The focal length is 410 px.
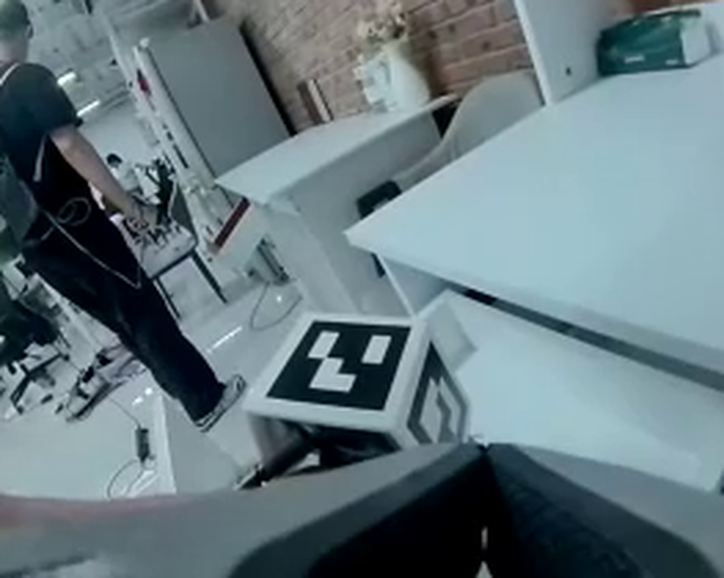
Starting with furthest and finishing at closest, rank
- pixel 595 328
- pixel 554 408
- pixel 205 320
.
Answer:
pixel 205 320 > pixel 554 408 > pixel 595 328

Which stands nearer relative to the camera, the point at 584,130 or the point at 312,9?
the point at 584,130

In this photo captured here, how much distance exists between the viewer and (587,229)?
0.819ft

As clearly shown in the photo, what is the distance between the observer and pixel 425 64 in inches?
46.40

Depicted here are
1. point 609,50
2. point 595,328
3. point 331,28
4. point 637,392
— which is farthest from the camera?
point 331,28

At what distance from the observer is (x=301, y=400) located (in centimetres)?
17.0

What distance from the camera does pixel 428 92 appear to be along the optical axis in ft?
3.77

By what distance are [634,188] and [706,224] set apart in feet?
0.25

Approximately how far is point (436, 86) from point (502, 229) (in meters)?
1.08

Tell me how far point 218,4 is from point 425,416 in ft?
10.03

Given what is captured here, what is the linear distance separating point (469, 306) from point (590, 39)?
494 mm

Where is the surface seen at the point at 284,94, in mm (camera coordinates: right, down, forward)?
(-493, -1121, 2344)

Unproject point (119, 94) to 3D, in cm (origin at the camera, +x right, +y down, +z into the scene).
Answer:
(-311.0, -226.1, 474.5)

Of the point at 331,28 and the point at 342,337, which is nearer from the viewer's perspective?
the point at 342,337

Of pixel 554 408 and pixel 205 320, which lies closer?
pixel 554 408

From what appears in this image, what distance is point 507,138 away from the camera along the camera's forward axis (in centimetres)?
48.1

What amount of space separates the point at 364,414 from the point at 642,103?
0.48 metres

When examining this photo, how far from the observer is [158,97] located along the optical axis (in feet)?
7.09

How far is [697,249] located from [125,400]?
286.2 centimetres

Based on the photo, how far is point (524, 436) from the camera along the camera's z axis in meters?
0.38

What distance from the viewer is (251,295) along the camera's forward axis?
278.4 centimetres

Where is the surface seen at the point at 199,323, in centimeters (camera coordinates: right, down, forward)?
(-107.9, 23.5, 282.9)

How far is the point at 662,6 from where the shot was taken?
506mm
